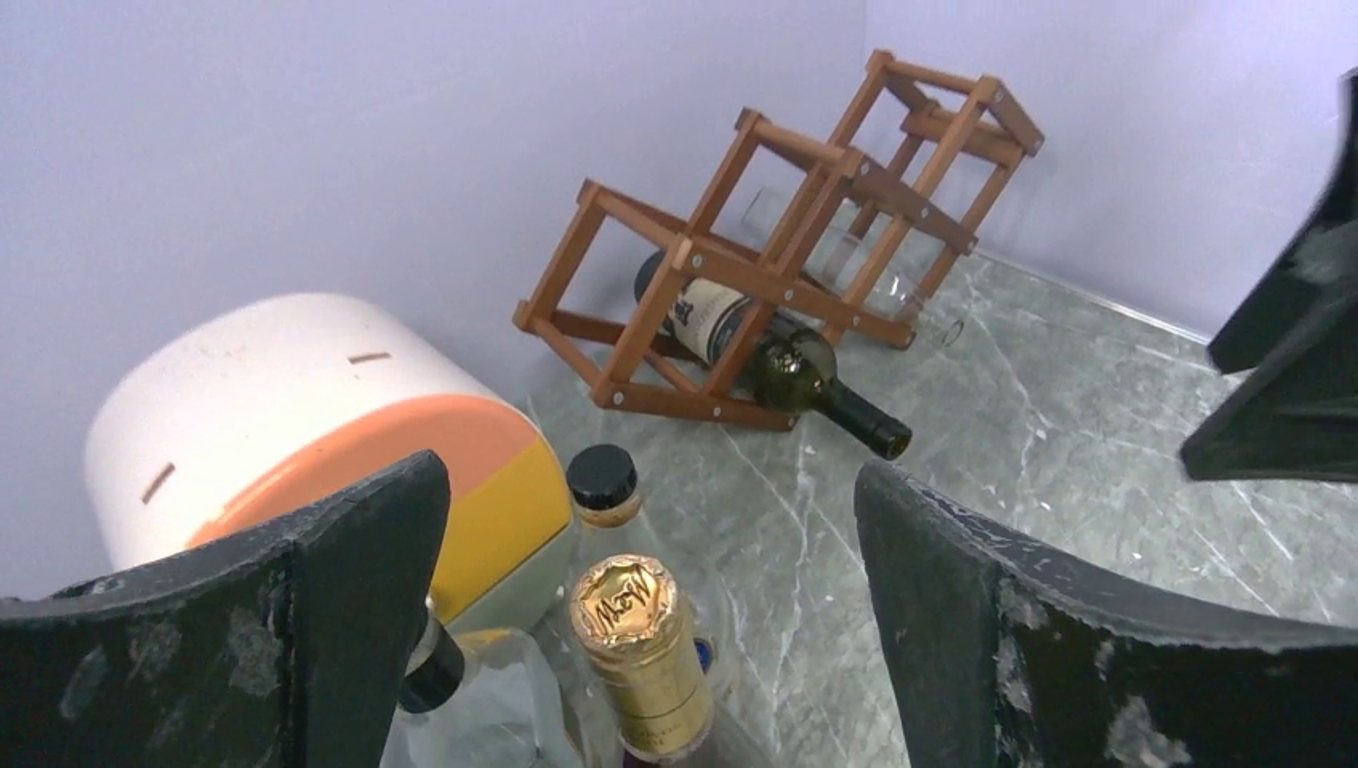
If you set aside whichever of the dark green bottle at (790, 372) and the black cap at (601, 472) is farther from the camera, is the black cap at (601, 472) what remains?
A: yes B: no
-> A
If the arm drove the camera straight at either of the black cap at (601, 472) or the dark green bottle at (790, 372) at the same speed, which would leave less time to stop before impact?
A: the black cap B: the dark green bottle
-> A
